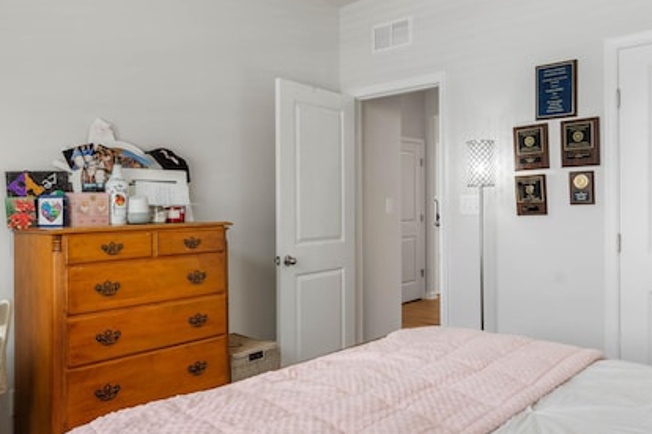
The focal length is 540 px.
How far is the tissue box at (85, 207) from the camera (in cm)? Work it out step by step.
Opposite edges: (68, 209), (109, 209)
Physical size ~ 18.9 cm
Size in the image = 109 - 68 = 41 px
Distance = focal length * physical size / size in the image = 540 * 18.9 / 41 = 248.9 cm
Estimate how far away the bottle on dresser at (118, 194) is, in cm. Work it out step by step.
Opposite edges: (117, 163), (117, 225)
Physical size ~ 29.1 cm
Size in the image = 225 - 163 = 62 px
Distance = focal length * physical size / size in the image = 540 * 29.1 / 62 = 253.5 cm
